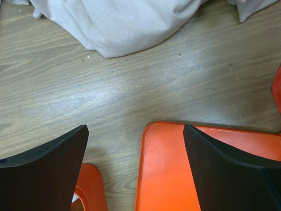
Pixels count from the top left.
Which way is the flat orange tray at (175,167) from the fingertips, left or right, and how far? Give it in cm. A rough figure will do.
5 cm to the right

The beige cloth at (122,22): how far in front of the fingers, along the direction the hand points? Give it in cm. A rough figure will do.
About 11 cm

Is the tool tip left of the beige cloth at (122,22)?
Nope

